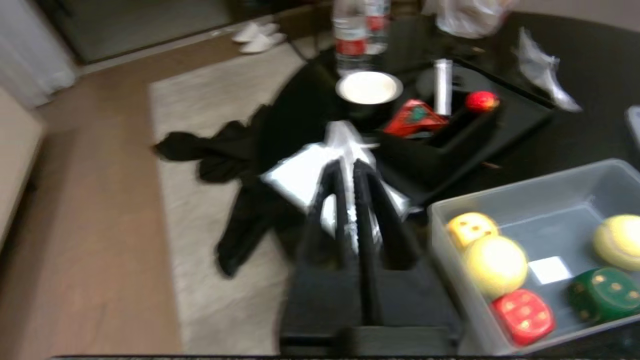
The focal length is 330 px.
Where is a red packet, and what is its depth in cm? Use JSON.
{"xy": [414, 115], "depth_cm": 49.5}
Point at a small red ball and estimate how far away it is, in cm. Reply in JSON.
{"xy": [481, 101], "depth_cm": 47.4}
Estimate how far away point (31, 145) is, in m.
1.200
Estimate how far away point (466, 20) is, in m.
0.748
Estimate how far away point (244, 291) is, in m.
0.881
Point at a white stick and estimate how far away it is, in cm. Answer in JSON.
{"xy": [442, 86], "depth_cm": 53.9}
